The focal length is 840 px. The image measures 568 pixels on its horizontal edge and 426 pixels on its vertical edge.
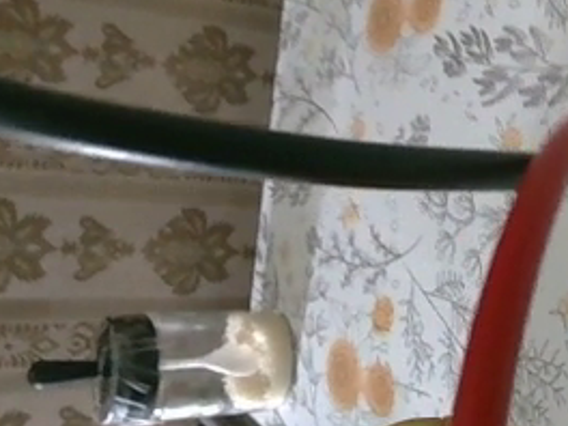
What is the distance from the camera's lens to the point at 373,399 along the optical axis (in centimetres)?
45.8

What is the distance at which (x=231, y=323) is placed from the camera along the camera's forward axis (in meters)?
0.558

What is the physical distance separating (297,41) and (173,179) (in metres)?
0.162

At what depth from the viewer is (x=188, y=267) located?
68.1 cm

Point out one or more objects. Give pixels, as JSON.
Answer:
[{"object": "red cable", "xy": [491, 336]}, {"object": "black cable", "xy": [171, 136]}]

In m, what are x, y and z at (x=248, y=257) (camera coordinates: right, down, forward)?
(-0.026, 0.034, 0.699)

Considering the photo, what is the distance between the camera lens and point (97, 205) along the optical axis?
646mm

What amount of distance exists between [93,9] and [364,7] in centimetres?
22.9

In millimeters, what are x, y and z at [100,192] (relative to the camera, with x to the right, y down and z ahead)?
(-131, -16, 646)

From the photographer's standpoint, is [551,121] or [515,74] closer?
[551,121]

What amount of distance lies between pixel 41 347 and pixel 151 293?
83mm

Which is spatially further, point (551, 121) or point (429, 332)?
point (429, 332)

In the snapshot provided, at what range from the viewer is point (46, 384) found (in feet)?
1.672

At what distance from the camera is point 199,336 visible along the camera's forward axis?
1.788 ft

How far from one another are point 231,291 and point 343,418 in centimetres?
23.1

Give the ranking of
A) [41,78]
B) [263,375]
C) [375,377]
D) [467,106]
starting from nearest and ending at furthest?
[467,106], [375,377], [263,375], [41,78]

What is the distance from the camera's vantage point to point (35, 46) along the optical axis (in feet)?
2.007

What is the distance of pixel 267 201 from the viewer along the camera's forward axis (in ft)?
1.962
